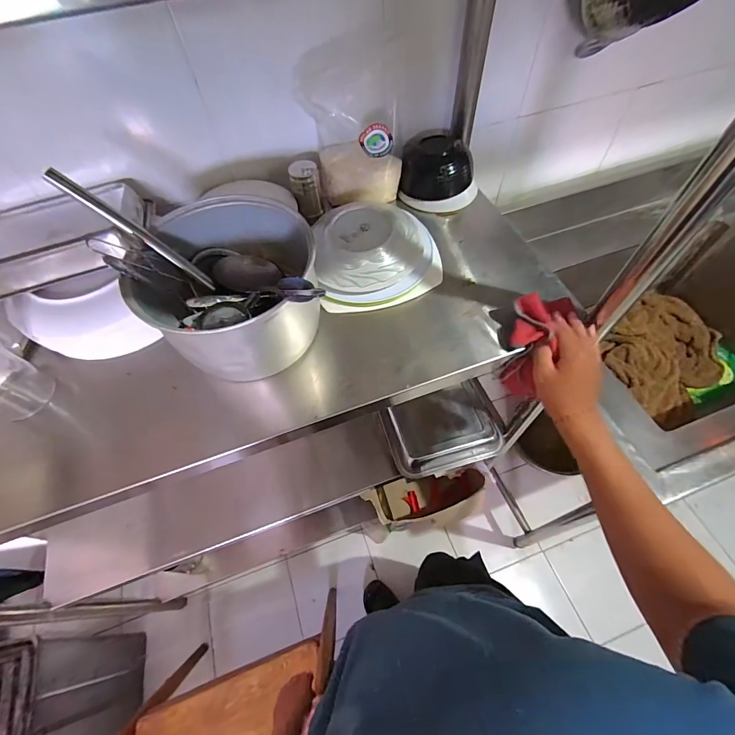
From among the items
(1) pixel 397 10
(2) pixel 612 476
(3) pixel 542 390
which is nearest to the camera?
(2) pixel 612 476

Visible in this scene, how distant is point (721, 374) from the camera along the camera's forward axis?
3.554 feet

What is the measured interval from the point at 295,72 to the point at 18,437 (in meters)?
0.938

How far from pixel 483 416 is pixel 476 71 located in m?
0.651

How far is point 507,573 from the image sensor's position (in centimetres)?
135.7

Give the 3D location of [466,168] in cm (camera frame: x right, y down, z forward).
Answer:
(18.3, -37.0, 68.3)

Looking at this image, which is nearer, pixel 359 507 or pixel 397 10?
pixel 397 10

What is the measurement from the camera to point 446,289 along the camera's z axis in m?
0.615

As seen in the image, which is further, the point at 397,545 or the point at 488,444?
the point at 397,545

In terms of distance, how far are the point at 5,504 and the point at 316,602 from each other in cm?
96.2

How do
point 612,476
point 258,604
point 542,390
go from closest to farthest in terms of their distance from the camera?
1. point 612,476
2. point 542,390
3. point 258,604

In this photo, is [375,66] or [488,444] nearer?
[375,66]

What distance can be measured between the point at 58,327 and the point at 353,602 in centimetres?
124.8

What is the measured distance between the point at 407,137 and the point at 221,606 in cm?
152.8

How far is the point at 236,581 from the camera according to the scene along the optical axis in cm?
131.5

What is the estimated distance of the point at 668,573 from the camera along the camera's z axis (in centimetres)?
37.5

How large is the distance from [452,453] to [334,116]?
70.4 centimetres

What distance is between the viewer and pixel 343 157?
2.126ft

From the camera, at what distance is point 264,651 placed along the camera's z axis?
1.258 metres

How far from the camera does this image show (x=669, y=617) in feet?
1.200

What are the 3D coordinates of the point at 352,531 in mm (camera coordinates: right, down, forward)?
(-58, 621, 1386)

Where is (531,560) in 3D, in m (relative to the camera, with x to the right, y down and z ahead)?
(0.598, 0.701, 1.336)

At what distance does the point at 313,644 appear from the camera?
0.901 meters
